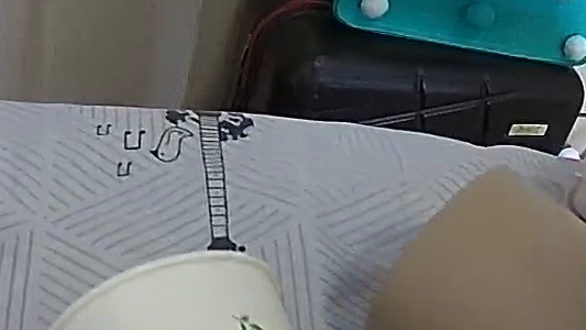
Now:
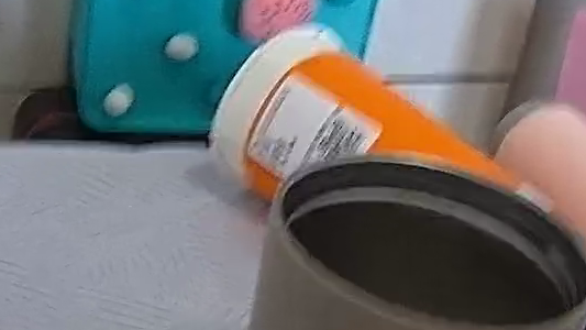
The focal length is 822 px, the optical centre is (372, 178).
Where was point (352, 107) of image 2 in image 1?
out of view
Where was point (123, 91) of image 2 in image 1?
out of view
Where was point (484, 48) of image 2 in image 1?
out of view
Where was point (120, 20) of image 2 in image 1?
out of view
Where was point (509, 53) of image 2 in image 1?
out of view
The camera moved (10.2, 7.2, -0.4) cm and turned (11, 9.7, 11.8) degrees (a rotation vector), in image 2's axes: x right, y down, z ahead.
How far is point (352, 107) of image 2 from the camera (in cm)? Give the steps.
Same point in image 1: out of view, so can't triangulate
Estimated depth ≈ 33.7 cm
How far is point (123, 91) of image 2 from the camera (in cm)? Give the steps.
Same point in image 1: out of view, so can't triangulate
Estimated depth ≈ 75.6 cm
